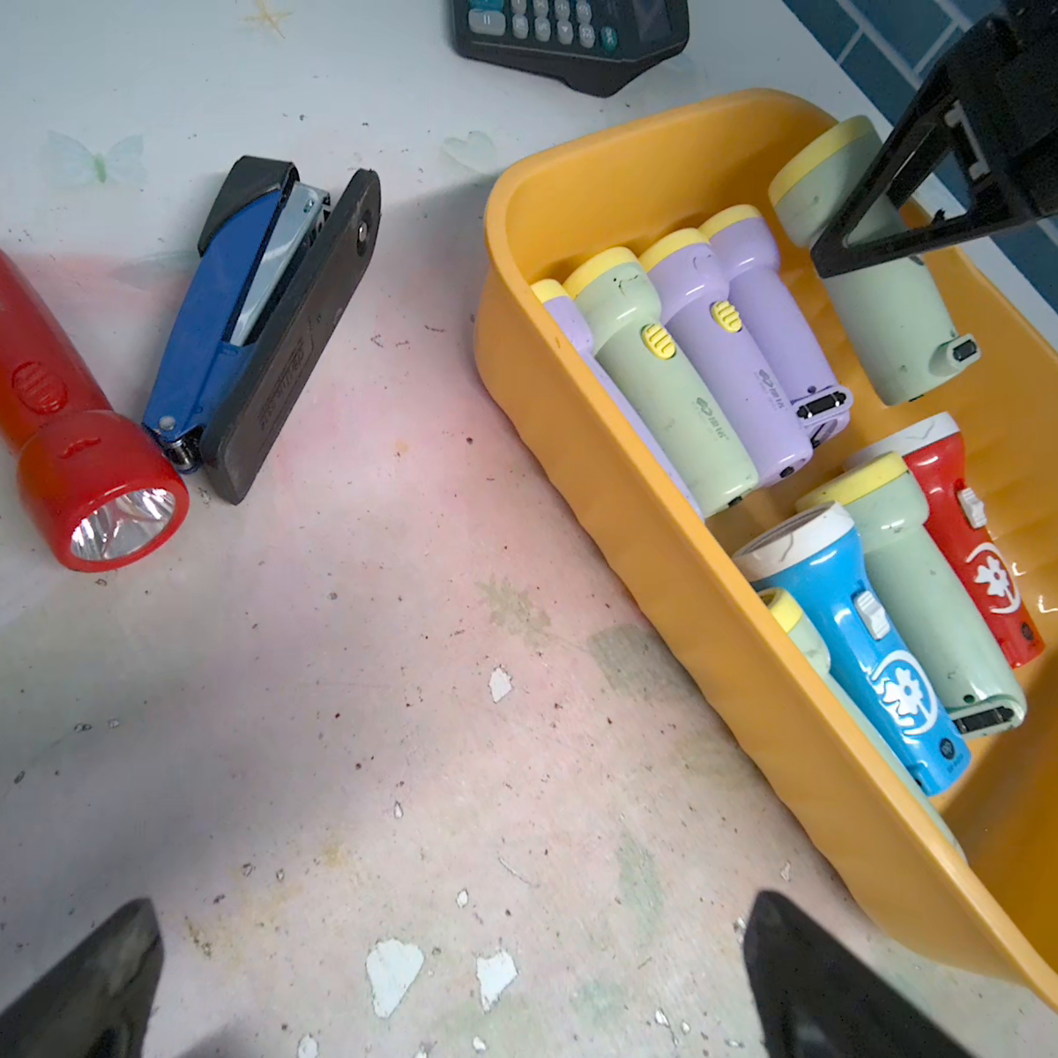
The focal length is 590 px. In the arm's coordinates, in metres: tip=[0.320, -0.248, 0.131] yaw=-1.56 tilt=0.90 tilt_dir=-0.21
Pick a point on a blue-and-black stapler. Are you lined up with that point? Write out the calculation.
Blue-and-black stapler: pixel (257, 322)
Where the gripper would land if lowered vertically: (359, 868)
Error right in the picture ~ -0.055 m
Error up in the picture ~ 0.187 m
Picture right, in the arm's axes = (cos(yaw), sin(yaw)) = (cos(-1.56), sin(-1.56)) = (0.011, -1.000)
Picture up, in the arm's axes = (-sin(yaw), cos(yaw)) = (1.000, 0.011)
Move = error right * picture right + error up * picture up = -0.055 * (0.011, -1.000) + 0.187 * (1.000, 0.011) = (0.186, 0.057) m
Goal = tip + move = (0.320, -0.248) + (0.186, 0.057) = (0.506, -0.191) m
Length of the move = sqrt(0.186**2 + 0.057**2) = 0.195 m
Lined up (within 0.02 m)? 0.195 >= 0.02, so no
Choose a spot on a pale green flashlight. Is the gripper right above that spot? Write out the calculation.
Pale green flashlight: pixel (894, 322)
Where the gripper would land if lowered vertically: (359, 868)
Error right in the picture ~ 0.228 m
Error up in the picture ~ 0.215 m
Picture right, in the arm's axes = (cos(yaw), sin(yaw)) = (cos(-1.56), sin(-1.56)) = (0.011, -1.000)
Picture up, in the arm's axes = (-sin(yaw), cos(yaw)) = (1.000, 0.011)
Move = error right * picture right + error up * picture up = 0.228 * (0.011, -1.000) + 0.215 * (1.000, 0.011) = (0.218, -0.226) m
Goal = tip + move = (0.320, -0.248) + (0.218, -0.226) = (0.538, -0.474) m
Length of the move = sqrt(0.218**2 + (-0.226)**2) = 0.314 m
Lined up (within 0.02 m)? 0.314 >= 0.02, so no
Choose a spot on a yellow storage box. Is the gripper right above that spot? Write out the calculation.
Yellow storage box: pixel (679, 586)
Where the gripper would land if lowered vertically: (359, 868)
Error right in the picture ~ 0.114 m
Error up in the picture ~ 0.093 m
Picture right, in the arm's axes = (cos(yaw), sin(yaw)) = (cos(-1.56), sin(-1.56)) = (0.011, -1.000)
Picture up, in the arm's axes = (-sin(yaw), cos(yaw)) = (1.000, 0.011)
Move = error right * picture right + error up * picture up = 0.114 * (0.011, -1.000) + 0.093 * (1.000, 0.011) = (0.094, -0.113) m
Goal = tip + move = (0.320, -0.248) + (0.094, -0.113) = (0.414, -0.361) m
Length of the move = sqrt(0.094**2 + (-0.113)**2) = 0.147 m
Lined up (within 0.02 m)? 0.147 >= 0.02, so no
